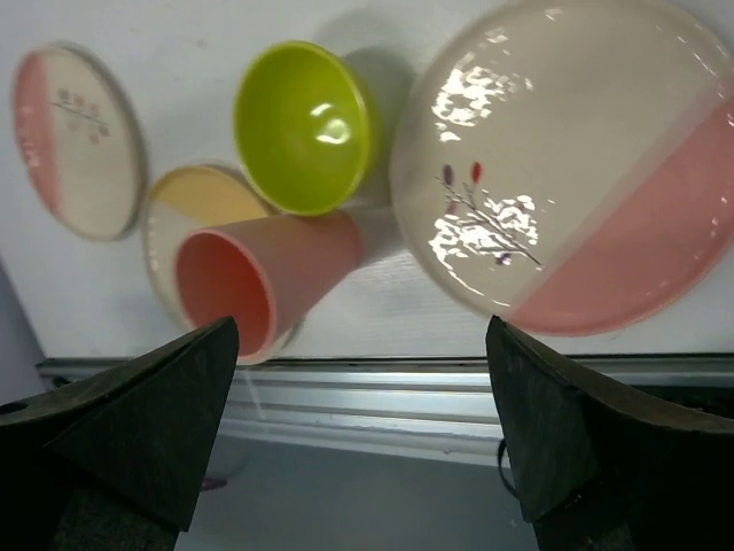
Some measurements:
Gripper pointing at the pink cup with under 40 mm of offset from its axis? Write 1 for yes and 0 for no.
0
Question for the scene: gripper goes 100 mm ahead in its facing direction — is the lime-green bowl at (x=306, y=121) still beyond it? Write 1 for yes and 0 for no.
1
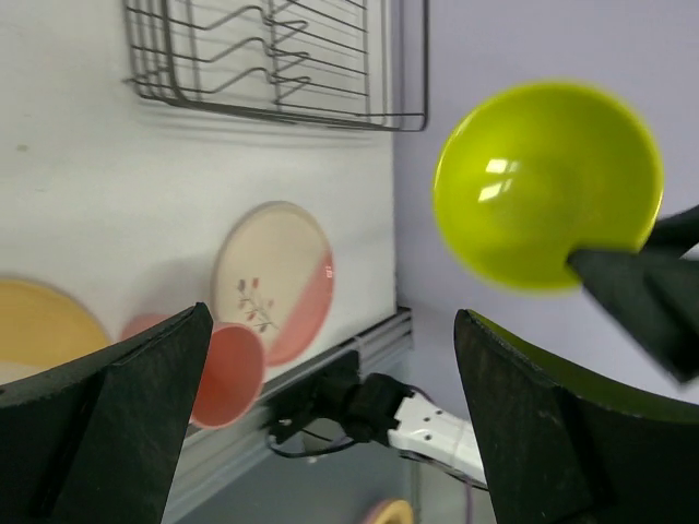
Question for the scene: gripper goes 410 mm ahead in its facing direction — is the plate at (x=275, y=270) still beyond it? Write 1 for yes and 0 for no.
0
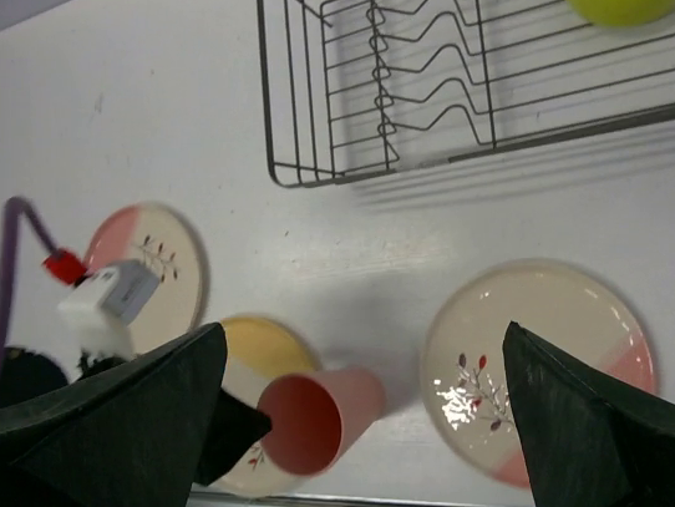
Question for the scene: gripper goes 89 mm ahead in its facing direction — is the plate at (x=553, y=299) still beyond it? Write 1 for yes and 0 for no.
1
